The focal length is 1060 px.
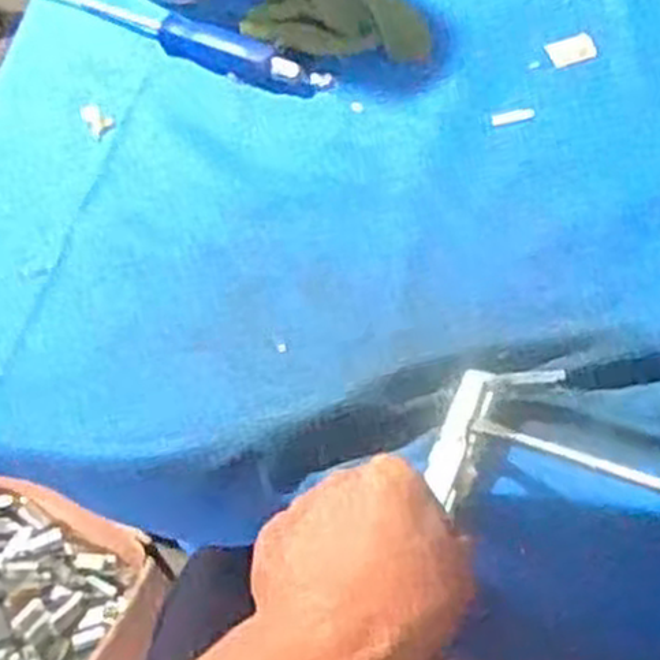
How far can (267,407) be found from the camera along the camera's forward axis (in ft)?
1.569

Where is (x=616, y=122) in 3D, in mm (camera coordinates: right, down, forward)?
(153, -111, 559)

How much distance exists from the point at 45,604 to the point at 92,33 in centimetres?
64.3

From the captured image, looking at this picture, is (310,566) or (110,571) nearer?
(310,566)

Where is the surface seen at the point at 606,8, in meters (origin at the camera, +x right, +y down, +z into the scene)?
(0.160, -0.186, 0.601)

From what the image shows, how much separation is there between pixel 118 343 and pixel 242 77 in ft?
0.587

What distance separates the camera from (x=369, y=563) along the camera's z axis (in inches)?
15.36

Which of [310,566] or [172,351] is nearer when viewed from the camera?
[310,566]

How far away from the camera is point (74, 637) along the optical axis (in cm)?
106.2

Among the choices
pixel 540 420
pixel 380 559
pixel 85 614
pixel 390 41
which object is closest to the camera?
pixel 380 559

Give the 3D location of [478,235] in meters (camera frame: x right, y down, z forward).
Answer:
(0.075, -0.047, 0.529)

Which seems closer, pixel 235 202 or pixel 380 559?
pixel 380 559

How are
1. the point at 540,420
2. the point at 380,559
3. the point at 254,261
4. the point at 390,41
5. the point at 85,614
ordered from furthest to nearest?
the point at 85,614
the point at 390,41
the point at 254,261
the point at 540,420
the point at 380,559

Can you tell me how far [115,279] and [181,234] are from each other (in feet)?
0.132

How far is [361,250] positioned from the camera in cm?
53.2

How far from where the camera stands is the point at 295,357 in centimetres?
49.8

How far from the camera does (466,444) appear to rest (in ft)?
1.484

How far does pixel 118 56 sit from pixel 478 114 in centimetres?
21.4

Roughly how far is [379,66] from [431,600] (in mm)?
317

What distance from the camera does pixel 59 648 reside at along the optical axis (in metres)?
1.054

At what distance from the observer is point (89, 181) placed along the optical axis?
0.565 metres

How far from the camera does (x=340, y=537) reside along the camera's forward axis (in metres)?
0.406

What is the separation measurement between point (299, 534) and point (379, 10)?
31.5 centimetres
